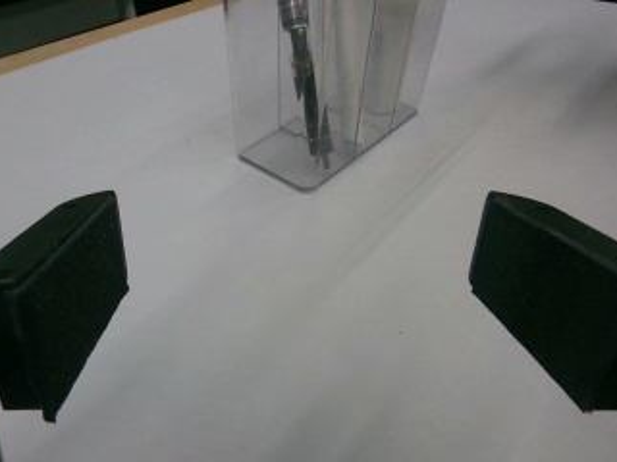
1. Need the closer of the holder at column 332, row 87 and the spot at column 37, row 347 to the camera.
the spot at column 37, row 347
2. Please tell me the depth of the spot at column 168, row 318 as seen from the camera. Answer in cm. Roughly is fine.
17 centimeters
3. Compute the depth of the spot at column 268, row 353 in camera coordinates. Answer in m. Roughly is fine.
0.16 meters
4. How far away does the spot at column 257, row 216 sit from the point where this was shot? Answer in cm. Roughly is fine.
22 centimeters
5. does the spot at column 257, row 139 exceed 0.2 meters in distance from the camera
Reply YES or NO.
YES
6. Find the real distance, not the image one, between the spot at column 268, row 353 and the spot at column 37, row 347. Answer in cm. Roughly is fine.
11 centimeters
